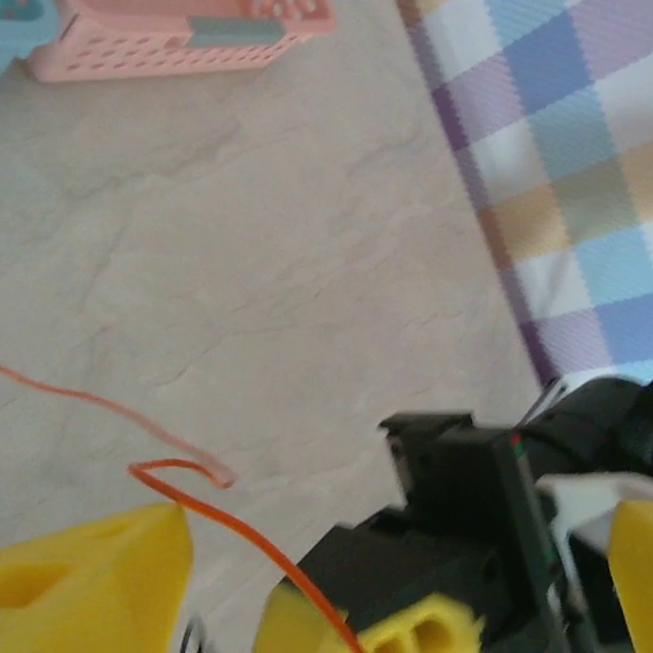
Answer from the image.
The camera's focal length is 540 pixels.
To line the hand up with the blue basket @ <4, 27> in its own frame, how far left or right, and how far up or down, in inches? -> left by 6.7in, up by 3.5in
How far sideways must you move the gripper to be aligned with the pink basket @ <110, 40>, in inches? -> left by 6.2in
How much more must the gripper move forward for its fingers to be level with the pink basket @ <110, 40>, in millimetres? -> 267mm
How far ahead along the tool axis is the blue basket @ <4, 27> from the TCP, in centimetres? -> 19.8cm
